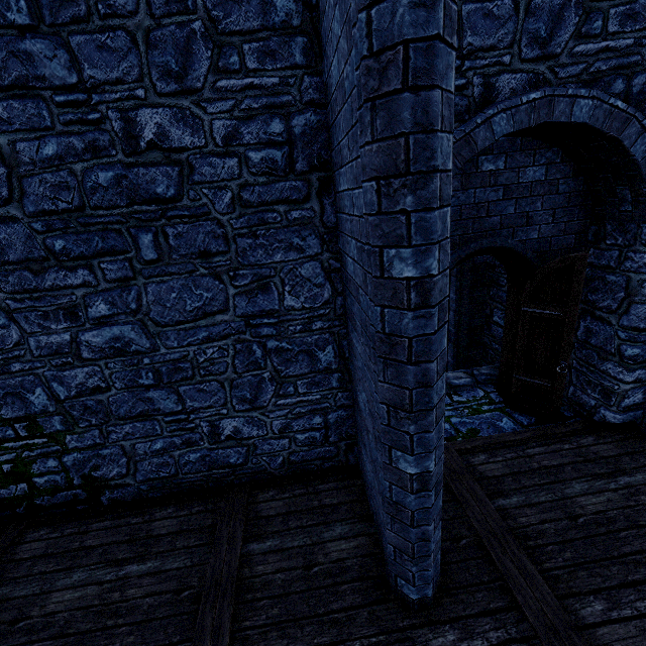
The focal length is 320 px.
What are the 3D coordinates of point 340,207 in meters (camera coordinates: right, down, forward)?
(0.17, -1.10, 3.08)

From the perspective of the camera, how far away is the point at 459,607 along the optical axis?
299cm

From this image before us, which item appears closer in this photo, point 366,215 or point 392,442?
point 366,215

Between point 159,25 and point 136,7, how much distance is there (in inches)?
8.1

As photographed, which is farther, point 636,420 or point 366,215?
point 636,420

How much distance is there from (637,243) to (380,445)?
4.12m

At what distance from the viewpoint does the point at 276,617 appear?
121 inches

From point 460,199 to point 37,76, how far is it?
14.9 ft

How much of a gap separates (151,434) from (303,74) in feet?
14.5

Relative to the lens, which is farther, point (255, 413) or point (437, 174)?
point (255, 413)

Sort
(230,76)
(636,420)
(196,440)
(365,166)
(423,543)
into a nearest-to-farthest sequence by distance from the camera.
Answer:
(365,166) → (423,543) → (230,76) → (196,440) → (636,420)

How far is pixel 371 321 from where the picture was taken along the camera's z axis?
2.28 meters

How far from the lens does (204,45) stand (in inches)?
113

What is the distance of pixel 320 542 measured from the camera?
12.1 ft

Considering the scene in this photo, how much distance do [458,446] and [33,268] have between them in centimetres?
572

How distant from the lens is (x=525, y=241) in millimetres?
4496

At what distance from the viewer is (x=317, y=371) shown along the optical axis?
161 inches

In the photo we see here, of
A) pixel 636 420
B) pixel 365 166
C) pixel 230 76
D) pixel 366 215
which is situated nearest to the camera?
pixel 365 166

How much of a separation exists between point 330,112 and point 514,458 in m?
4.86

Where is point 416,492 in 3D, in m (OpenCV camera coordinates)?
(0.72, 1.30, 2.49)

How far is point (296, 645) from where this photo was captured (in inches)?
112

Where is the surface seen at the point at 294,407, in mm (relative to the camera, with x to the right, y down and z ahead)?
(-378, 1108, 4246)

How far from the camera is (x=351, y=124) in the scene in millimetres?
2164
